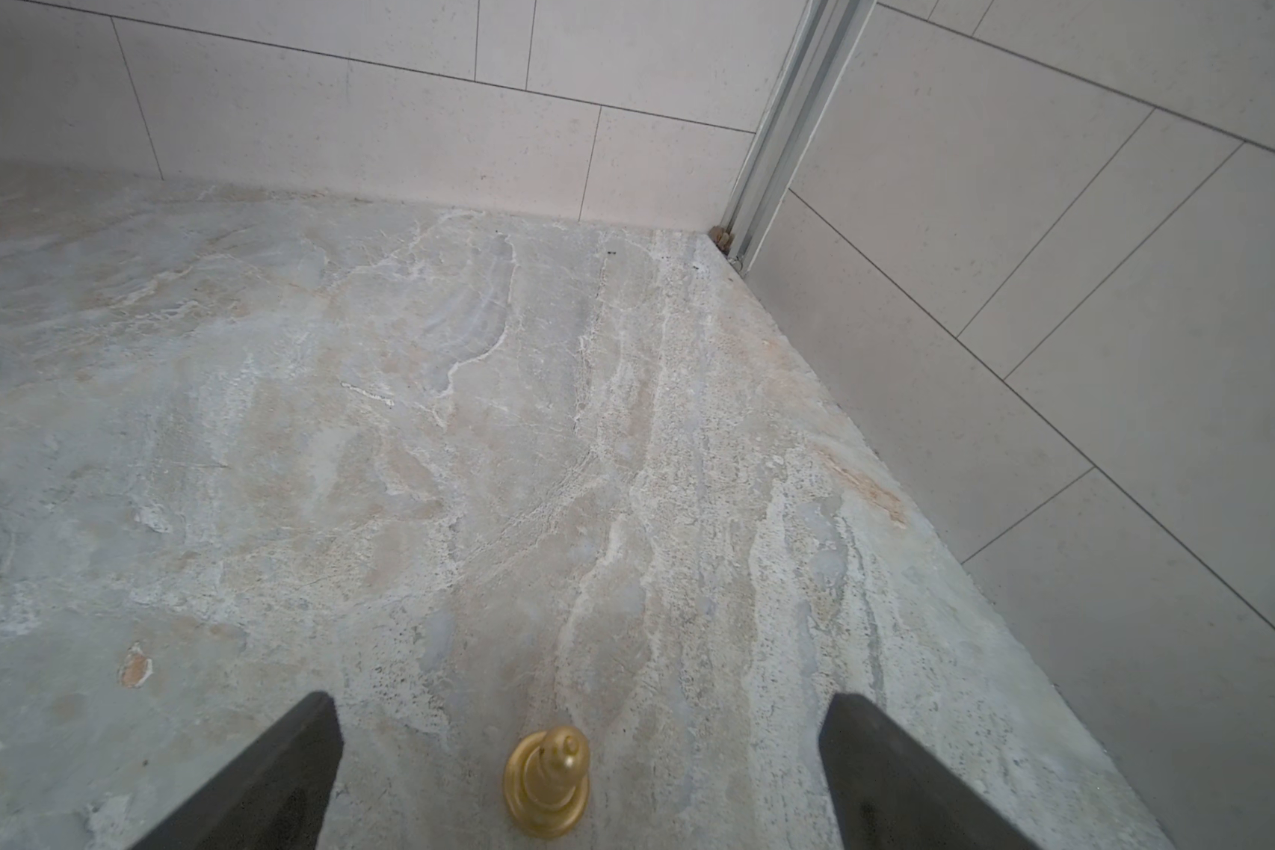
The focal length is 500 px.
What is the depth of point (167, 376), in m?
0.229
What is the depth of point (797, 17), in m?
0.373
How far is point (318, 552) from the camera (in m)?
0.189
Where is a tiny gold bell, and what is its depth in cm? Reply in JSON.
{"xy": [548, 767], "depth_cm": 13.6}
